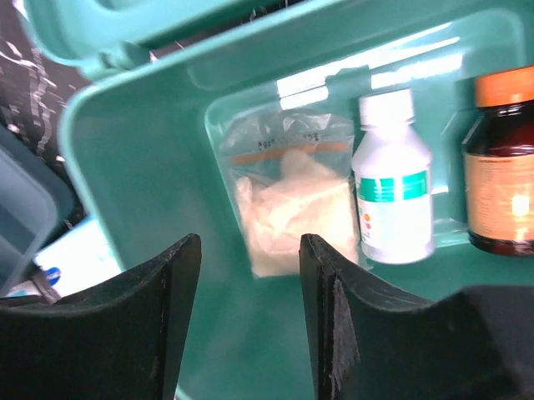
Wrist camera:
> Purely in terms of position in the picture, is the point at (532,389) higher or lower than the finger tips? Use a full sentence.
In the picture, the point at (532,389) appears lower than the finger tips.
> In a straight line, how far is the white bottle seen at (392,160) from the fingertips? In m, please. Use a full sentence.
The white bottle seen at (392,160) lies roughly 0.091 meters from the fingertips.
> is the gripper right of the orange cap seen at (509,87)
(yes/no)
no
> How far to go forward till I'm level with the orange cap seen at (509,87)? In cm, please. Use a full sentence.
Along the gripper's pointing direction, the orange cap seen at (509,87) lies ahead of the fingertips by 6.3 centimeters.
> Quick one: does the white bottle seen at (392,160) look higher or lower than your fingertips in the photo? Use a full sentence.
In the photo, the white bottle seen at (392,160) appears higher than the fingertips.
